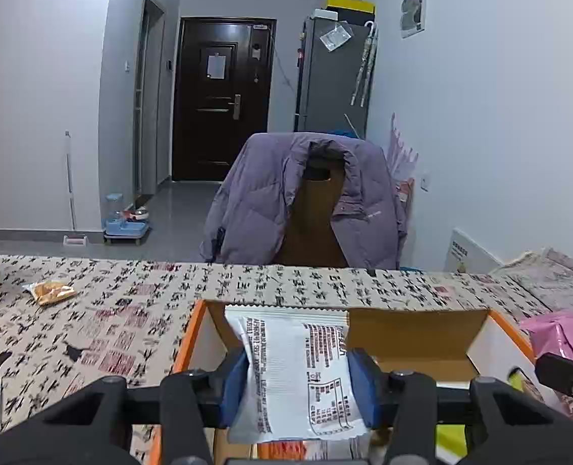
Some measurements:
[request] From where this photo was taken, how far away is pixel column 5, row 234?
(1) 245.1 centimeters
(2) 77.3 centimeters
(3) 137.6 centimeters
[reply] 1
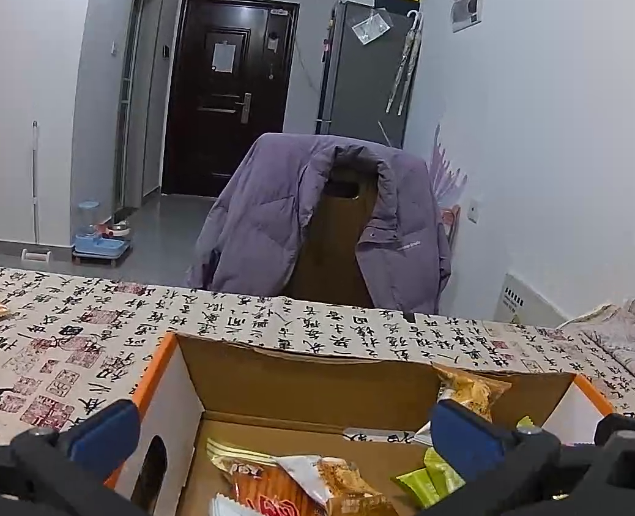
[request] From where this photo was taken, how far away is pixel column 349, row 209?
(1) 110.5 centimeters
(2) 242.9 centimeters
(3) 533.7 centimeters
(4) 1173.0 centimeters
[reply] 1
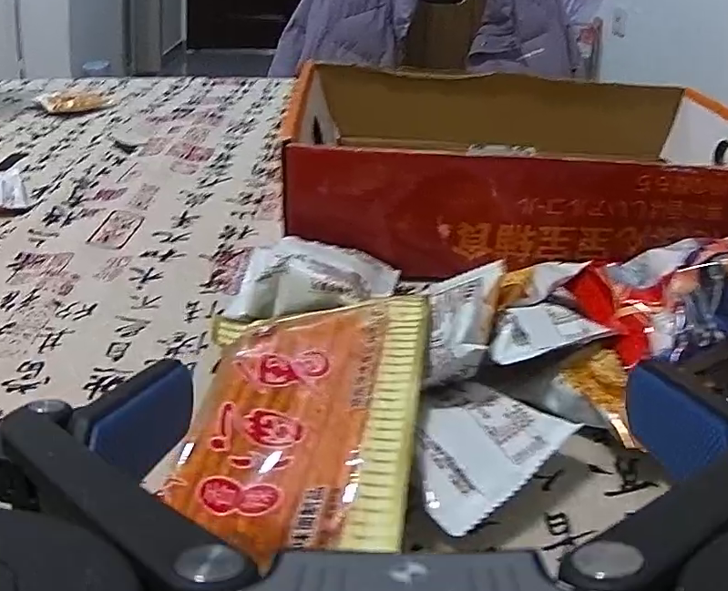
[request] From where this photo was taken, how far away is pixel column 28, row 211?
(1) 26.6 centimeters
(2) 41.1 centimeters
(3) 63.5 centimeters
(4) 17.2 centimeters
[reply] 2
